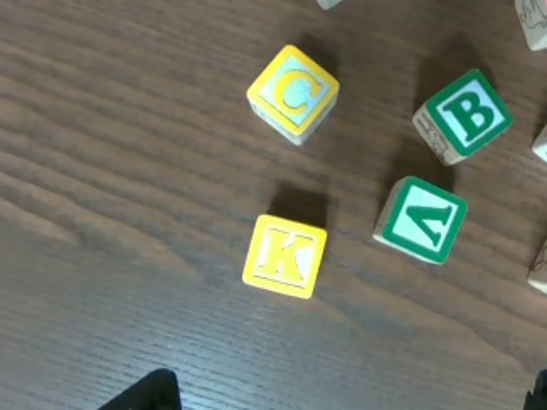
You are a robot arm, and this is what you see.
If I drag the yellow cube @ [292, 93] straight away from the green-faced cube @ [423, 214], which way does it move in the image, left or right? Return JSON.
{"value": "left"}
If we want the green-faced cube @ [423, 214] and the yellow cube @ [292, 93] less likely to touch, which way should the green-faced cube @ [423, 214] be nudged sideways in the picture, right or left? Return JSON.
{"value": "right"}
